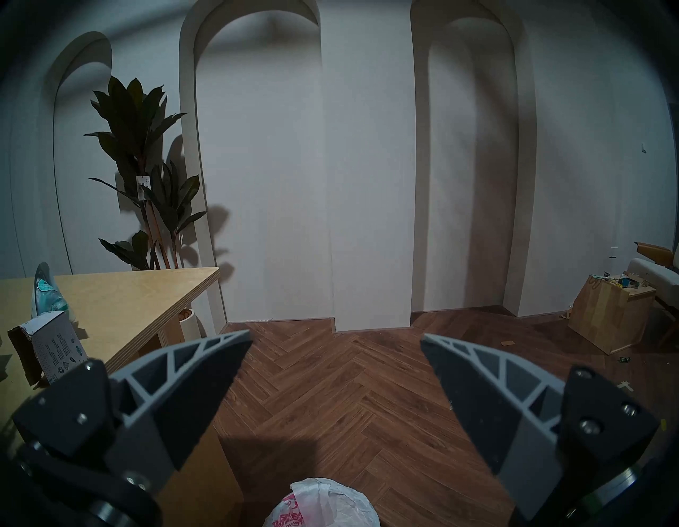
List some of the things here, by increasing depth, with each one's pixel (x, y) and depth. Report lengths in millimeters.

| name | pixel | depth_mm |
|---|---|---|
| white plastic bag | [312, 502] | 514 |
| green potted plant | [132, 115] | 1034 |

